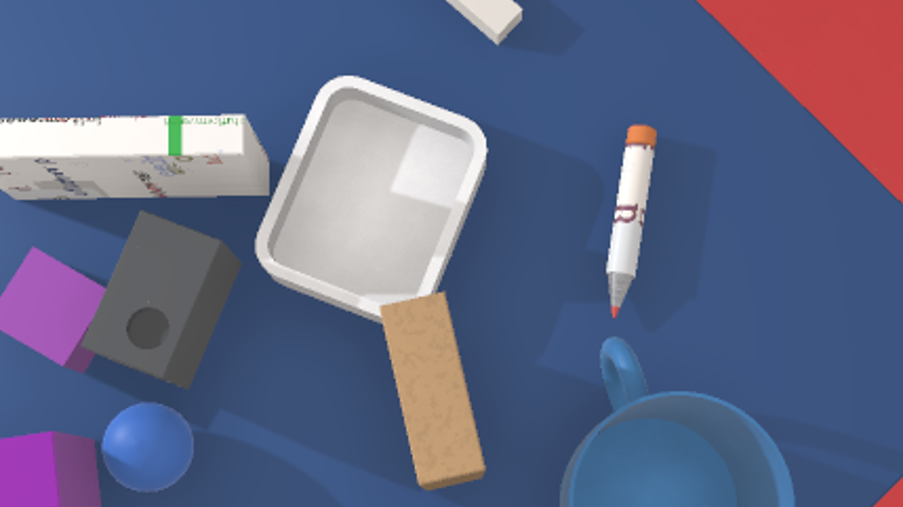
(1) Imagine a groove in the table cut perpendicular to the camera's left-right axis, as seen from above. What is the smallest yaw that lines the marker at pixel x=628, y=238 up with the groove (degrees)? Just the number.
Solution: 13
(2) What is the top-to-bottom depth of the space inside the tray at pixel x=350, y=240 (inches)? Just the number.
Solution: 0.7
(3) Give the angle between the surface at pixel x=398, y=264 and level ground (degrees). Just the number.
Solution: 0
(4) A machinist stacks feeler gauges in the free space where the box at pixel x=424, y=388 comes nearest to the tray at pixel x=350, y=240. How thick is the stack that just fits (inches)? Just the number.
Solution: 0.3
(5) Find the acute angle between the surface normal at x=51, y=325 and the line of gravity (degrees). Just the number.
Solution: 0
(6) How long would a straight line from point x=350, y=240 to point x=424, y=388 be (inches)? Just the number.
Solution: 5.8
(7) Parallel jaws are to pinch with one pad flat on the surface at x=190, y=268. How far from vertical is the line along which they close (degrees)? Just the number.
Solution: 0
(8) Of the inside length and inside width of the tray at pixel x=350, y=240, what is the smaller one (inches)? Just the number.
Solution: 3.1
